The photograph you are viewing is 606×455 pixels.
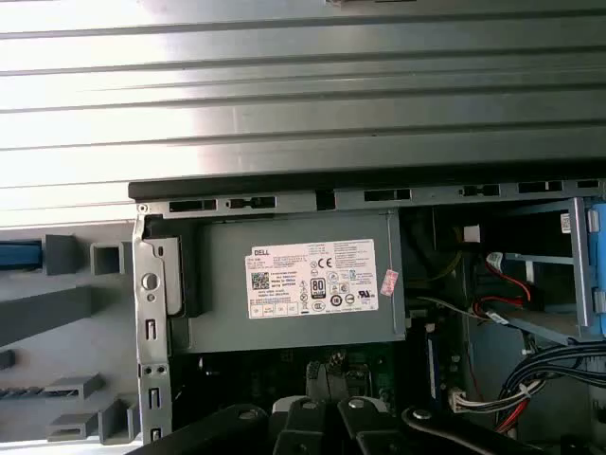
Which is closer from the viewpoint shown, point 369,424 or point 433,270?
point 369,424

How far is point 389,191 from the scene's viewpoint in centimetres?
21.6

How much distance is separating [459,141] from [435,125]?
0.031 meters

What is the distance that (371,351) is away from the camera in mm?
362

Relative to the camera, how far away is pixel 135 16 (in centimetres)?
38.4

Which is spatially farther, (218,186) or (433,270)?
(433,270)

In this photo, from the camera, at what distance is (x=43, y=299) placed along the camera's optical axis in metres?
0.301

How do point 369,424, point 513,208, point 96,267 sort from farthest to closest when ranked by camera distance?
1. point 96,267
2. point 513,208
3. point 369,424

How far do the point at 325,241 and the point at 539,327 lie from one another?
16.9 cm

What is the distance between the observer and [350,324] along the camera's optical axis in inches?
8.76

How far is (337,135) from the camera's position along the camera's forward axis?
38.6 centimetres

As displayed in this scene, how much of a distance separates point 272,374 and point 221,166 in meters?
0.211

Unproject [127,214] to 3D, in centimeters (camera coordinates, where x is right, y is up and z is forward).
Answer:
(-17.9, 1.7, 37.8)

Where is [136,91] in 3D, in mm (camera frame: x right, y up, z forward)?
(-171, 144, 382)

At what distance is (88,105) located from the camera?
0.381 m

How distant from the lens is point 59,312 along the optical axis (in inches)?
12.60

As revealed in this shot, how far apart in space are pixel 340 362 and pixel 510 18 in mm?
399

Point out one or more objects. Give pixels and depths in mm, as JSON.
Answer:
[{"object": "white sticker", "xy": [312, 278], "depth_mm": 223}, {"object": "small pink tag", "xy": [390, 282], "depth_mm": 224}, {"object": "grey power supply", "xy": [222, 313], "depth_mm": 221}]
